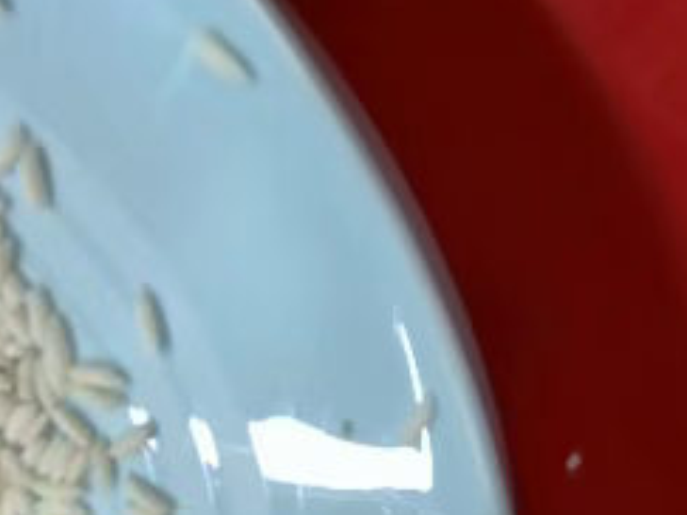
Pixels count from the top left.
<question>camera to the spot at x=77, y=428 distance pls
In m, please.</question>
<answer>0.112 m</answer>
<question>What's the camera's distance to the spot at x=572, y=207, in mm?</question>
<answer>88 mm</answer>
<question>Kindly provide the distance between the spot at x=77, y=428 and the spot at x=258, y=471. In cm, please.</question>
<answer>2.3 cm</answer>
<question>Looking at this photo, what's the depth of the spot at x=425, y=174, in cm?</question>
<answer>9.1 cm</answer>
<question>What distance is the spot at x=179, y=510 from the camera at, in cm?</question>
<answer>11.0 cm</answer>
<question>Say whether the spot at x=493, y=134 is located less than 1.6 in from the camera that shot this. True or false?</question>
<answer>False</answer>
